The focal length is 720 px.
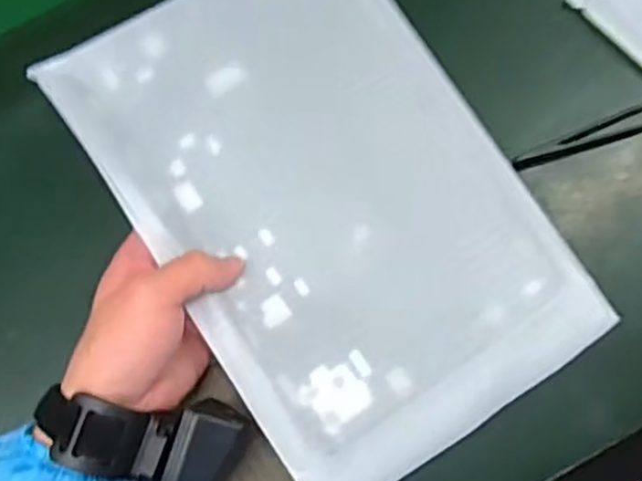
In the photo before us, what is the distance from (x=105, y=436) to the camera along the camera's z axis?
33.7 cm

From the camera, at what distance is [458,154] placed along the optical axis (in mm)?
415

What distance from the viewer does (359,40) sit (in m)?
0.430

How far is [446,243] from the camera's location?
1.316 feet

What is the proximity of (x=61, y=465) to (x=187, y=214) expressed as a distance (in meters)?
0.143

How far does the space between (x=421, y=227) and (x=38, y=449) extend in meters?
0.228

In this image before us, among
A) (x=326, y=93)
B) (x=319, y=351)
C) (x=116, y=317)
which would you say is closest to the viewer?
(x=116, y=317)

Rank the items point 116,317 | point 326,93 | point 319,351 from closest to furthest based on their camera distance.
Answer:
point 116,317, point 319,351, point 326,93

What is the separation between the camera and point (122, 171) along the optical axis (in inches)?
15.39

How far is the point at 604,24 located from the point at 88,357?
1.157 ft

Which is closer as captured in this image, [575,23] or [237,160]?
[237,160]

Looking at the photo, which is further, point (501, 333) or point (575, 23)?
point (575, 23)

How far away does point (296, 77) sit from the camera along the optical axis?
0.422 meters

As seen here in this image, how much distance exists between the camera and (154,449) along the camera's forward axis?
1.165 feet

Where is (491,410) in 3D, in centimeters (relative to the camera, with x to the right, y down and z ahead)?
(9.1, 9.1, 37.8)

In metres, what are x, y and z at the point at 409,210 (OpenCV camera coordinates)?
(0.049, -0.016, 0.407)

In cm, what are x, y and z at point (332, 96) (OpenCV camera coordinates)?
(0.7, -8.1, 42.2)

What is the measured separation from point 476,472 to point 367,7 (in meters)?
0.277

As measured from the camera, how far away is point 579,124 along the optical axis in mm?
438

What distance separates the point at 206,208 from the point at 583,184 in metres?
0.222

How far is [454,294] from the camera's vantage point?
15.48 inches

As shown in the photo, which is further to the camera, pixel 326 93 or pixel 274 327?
pixel 326 93

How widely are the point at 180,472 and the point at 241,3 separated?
26.2cm
